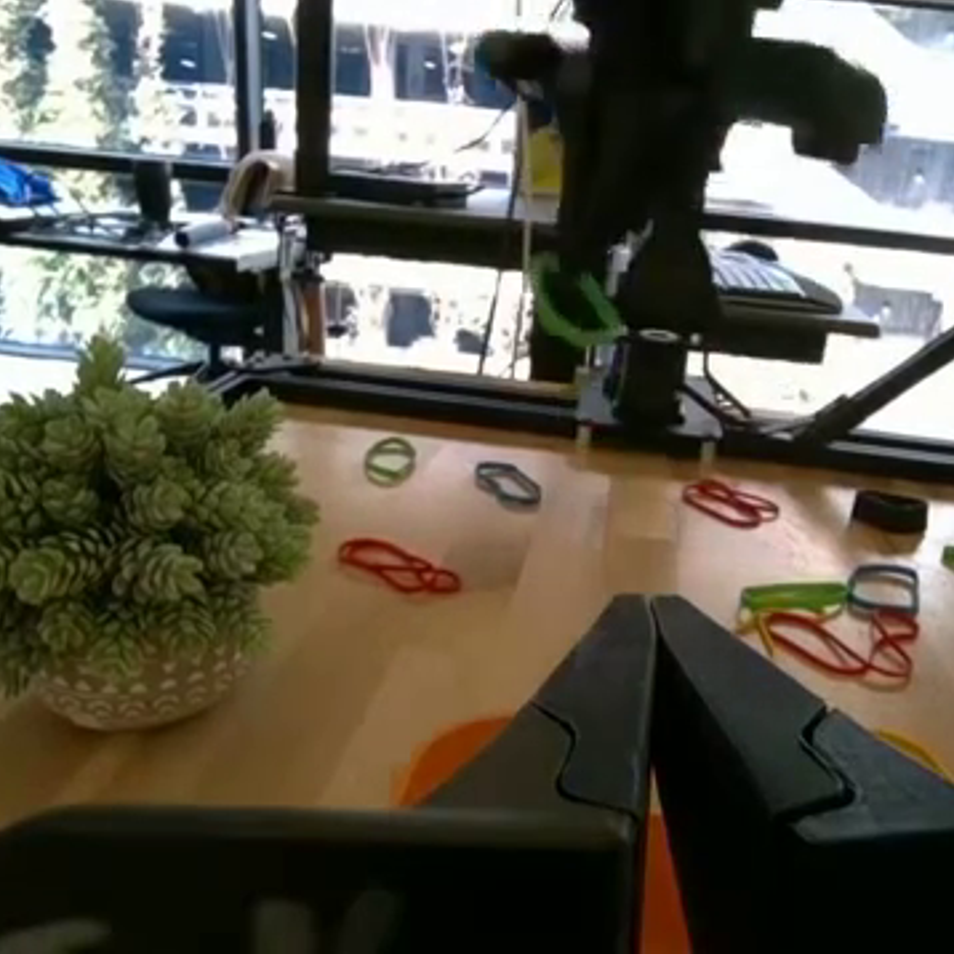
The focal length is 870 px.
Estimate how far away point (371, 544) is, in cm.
53.0
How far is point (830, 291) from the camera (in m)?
1.191
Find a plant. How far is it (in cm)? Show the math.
Pixel: (115, 518)
Edge pixels: (55, 393), (112, 670)
Size in pixels = √((112 - 55)² + (670 - 393)²) = 283 px
Real size ≈ 10.2 cm
Distance from the camera = focal length · real size / size in pixels = 870 · 10.2 / 283 = 31.4 cm
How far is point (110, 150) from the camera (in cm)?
312.6
